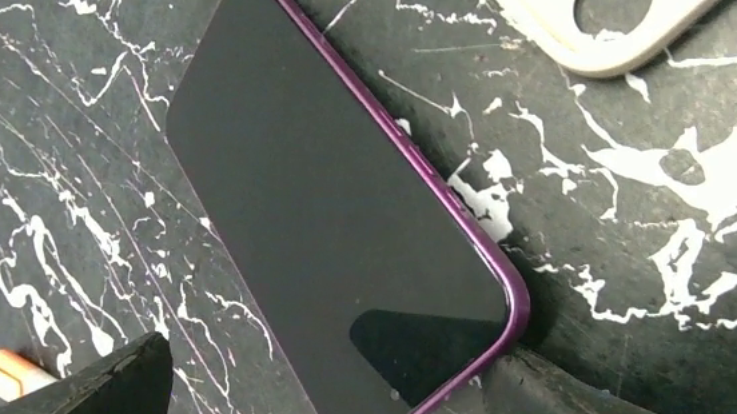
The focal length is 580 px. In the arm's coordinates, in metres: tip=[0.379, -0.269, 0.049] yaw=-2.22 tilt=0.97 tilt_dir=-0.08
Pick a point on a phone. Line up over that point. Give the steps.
Phone: at (385, 285)
Where the gripper would land: (351, 339)
Error right in the picture ≈ 0.012 m
Error up in the picture ≈ 0.016 m
Picture right, in the arm's axes = (cos(yaw), sin(yaw)) = (cos(-2.22), sin(-2.22)) = (-0.605, -0.797)
Picture up, in the arm's axes = (-sin(yaw), cos(yaw)) = (0.797, -0.605)
Move = error right × picture right + error up × picture up = 0.012 × (-0.605, -0.797) + 0.016 × (0.797, -0.605) = (0.005, -0.019) m
New position = tip + move = (0.379, -0.269) + (0.005, -0.019) = (0.384, -0.288) m
Length of the move = √(0.005² + (-0.019)²) = 0.01965 m
Lined up already (within 0.02 m)? 0.01965 < 0.02, so yes
